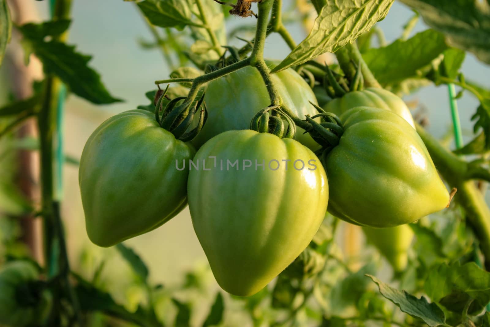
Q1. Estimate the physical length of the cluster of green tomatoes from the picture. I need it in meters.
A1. 0.189 m

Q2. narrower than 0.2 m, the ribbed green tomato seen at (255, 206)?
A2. Yes

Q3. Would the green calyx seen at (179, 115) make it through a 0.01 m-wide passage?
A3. No

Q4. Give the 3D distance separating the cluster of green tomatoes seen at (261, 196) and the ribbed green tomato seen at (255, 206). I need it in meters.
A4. 0.006 m

